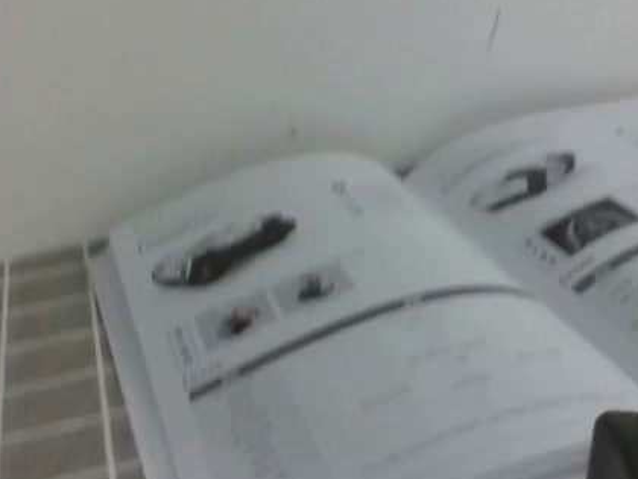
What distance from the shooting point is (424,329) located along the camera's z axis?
0.42 meters

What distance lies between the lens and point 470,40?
0.60 meters

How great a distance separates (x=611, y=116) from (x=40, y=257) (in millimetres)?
387

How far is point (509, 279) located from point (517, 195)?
0.08 meters

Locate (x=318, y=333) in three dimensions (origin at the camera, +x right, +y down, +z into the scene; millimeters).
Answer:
(0, 45, 436)

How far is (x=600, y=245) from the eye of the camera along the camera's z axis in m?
0.48

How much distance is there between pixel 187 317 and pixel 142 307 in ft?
0.11

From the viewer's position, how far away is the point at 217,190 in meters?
0.57

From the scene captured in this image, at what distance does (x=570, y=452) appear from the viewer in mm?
355

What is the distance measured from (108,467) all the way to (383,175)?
0.850ft

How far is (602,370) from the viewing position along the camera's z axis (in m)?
0.40

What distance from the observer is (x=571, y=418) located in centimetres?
36.9

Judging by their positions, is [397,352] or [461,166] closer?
[397,352]

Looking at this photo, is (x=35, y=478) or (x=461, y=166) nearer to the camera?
(x=35, y=478)

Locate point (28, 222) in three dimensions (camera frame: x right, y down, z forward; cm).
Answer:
(-18.2, -1.0, 57.1)

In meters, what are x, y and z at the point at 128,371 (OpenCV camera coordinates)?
(-0.096, 0.067, 0.459)

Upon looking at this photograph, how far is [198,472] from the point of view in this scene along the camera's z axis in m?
0.39

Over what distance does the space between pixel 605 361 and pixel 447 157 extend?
8.83 inches

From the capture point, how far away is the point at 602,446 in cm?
10.9

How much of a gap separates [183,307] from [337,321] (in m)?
0.09

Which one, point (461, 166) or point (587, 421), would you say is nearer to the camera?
point (587, 421)
